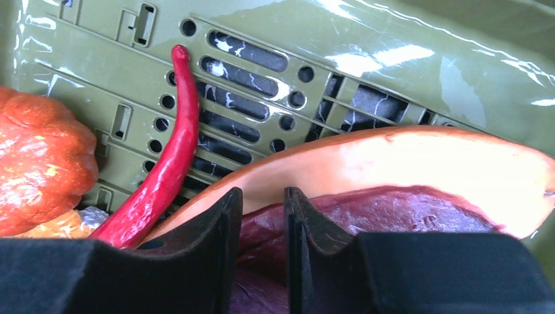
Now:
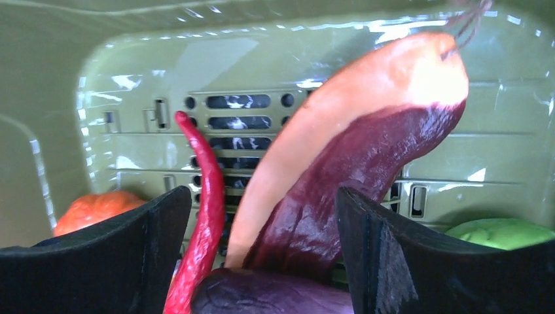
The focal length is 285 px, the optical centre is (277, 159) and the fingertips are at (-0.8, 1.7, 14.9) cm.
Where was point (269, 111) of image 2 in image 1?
[280, 78]
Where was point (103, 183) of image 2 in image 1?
[28, 81]
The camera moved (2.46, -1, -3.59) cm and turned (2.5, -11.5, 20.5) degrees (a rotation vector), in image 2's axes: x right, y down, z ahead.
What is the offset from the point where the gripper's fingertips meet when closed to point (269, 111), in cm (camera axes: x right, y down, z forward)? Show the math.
In image 1: (280, 78)
Lens distortion: small
With the camera's turn undone = (280, 78) rotated by (-2.5, 11.5, -20.5) degrees = (310, 84)
Parallax in x = 310 − 269 = 41 px
Pixels from centre = 310 − 277 = 33 px
Depth = (focal length × move right − pixels from centre × move ahead) / parallax = (285 × 2.46 − 33 × (-3.59)) / 41 = (701.1 − (-118.47)) / 41 = 819.57 / 41 = 20.0 cm
Right of the camera = (x − centre x) × depth / focal length = (269 − 277) × 20.0 / 285 = -0.6 cm
Down from the camera = (y − centre y) × depth / focal length = (111 − 159) × 20.0 / 285 = -3.4 cm
Offset = (right, down, depth) − fingertips = (-0.6, -3.4, 20.0) − (-0.8, 1.7, 14.9) = (0.2, -5.1, 5.1) cm
Between the fingers? no
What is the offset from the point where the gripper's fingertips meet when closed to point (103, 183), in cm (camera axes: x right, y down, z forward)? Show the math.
In image 1: (28, 81)
Lens distortion: small
With the camera's turn undone = (28, 81) rotated by (-2.5, 11.5, -20.5) degrees = (107, 173)
Parallax in y = 173 − 183 = -10 px
Pixels from centre = 173 − 159 = 14 px
Depth = (focal length × move down − pixels from centre × move ahead) / parallax = (285 × (-1) − 14 × (-3.59)) / (-10) = (-285 − (-50.26)) / (-10) = -234.74 / (-10) = 23.5 cm
Right of the camera ≈ -14.5 cm
Down from the camera ≈ 2.0 cm
Offset = (right, down, depth) − fingertips = (-14.5, 2.0, 23.5) − (-0.8, 1.7, 14.9) = (-13.7, 0.3, 8.6) cm
Between the fingers? no
